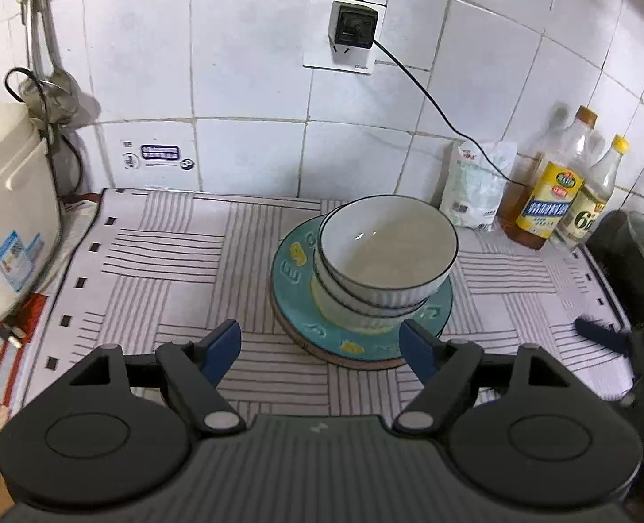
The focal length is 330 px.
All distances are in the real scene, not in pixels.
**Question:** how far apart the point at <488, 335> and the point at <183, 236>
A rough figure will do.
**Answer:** The distance is about 41cm.

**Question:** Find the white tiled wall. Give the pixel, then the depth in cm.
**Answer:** <247, 85>, 36cm

